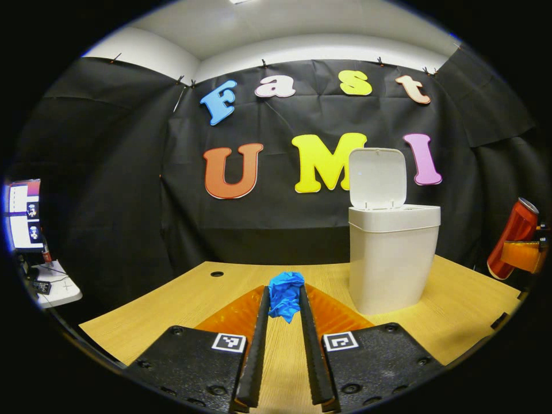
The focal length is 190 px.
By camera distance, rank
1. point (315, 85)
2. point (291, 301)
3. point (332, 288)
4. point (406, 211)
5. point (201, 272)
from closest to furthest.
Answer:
point (291, 301), point (406, 211), point (332, 288), point (201, 272), point (315, 85)

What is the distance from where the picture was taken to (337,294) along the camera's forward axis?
423 mm

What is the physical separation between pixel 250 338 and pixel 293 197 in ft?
2.275

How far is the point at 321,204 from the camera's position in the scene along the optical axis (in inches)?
28.35

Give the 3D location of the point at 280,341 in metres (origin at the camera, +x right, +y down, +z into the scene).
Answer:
(0.004, 0.287, 0.257)

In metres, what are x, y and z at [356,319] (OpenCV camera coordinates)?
(0.044, 0.072, 0.078)

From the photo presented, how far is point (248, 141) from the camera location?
79.5 centimetres

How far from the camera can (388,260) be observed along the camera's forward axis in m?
0.279

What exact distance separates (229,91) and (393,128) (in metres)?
0.893

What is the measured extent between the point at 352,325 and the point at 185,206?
86.9 cm

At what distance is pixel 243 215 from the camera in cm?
77.2

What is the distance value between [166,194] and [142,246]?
31.2cm

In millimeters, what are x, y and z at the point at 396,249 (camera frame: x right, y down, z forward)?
(218, 87, 273)

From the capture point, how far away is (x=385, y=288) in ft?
0.925

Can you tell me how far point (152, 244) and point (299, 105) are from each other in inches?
40.55

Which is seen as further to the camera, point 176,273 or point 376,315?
point 176,273

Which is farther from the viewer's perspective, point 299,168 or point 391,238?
point 299,168

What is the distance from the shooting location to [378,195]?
17.81 inches

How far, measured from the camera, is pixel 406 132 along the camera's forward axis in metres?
0.645

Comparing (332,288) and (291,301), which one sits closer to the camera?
(291,301)

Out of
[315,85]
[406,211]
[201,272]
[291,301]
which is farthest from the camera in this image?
[315,85]

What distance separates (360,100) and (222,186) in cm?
84.7

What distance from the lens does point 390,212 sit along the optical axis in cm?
27.2
